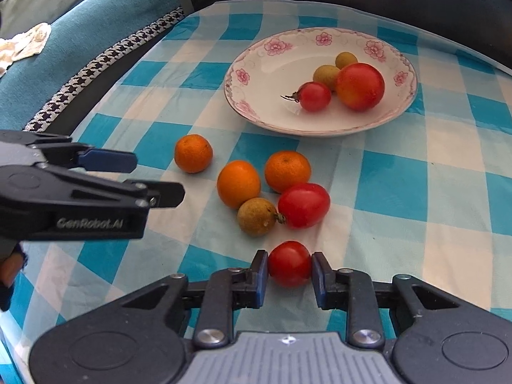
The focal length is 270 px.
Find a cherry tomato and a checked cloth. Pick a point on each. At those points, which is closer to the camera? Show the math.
Cherry tomato: pixel (289, 263), depth ≈ 13.6 cm
Checked cloth: pixel (393, 180), depth ≈ 19.9 cm
Comparison: 13.6 < 19.9
Answer: cherry tomato
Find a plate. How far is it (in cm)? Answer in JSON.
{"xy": [257, 55], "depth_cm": 26.8}
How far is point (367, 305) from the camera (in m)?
0.072
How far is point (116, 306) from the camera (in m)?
0.061
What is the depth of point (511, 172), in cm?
17.9
